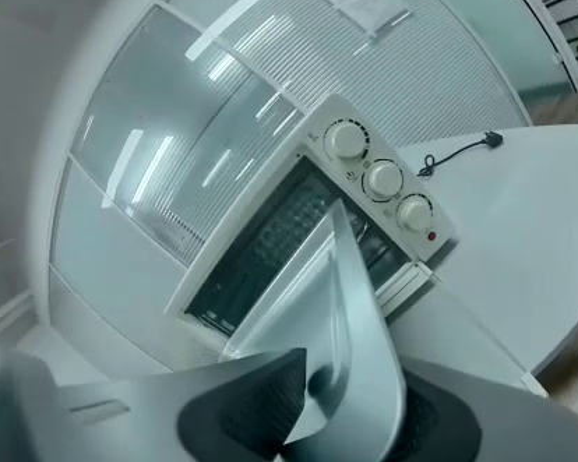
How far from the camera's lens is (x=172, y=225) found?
1.173 m

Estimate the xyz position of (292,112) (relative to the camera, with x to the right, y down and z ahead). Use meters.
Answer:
(0.001, -0.559, 0.942)

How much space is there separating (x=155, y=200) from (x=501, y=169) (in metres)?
1.425

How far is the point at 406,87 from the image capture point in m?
0.815

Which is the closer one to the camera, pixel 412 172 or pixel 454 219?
pixel 412 172

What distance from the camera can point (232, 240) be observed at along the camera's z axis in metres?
0.276

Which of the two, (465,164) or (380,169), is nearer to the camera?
(380,169)

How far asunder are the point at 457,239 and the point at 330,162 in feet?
0.723

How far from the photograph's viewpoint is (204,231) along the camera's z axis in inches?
45.83

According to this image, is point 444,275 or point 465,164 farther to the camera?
point 465,164

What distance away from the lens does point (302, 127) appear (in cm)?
22.3

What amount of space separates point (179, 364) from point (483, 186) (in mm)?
2160

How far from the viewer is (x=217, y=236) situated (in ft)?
0.896

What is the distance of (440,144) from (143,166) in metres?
1.387

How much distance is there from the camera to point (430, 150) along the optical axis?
21.05 inches

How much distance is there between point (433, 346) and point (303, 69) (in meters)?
1.118

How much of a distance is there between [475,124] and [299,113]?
94.2 centimetres

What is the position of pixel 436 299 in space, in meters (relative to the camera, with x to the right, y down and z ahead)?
(0.186, 0.087, 0.218)

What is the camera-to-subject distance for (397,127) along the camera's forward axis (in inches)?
34.60

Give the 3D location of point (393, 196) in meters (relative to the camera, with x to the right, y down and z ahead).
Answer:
(0.123, -0.044, 0.231)

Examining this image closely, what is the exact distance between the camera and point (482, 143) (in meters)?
0.312

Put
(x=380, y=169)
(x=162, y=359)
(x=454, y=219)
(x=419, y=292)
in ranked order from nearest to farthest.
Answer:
(x=380, y=169), (x=419, y=292), (x=454, y=219), (x=162, y=359)

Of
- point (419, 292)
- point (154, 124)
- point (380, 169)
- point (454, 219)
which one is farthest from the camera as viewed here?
point (154, 124)
